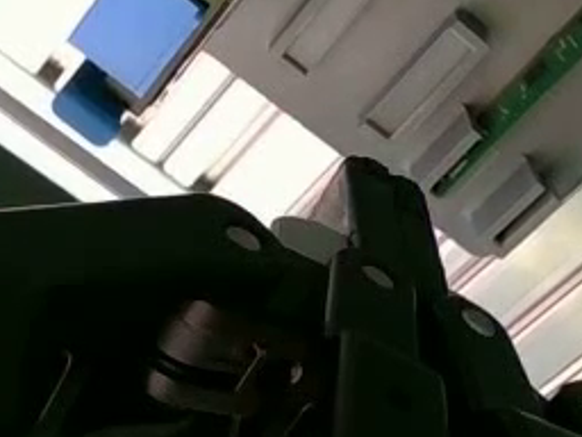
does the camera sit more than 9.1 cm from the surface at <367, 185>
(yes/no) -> Yes
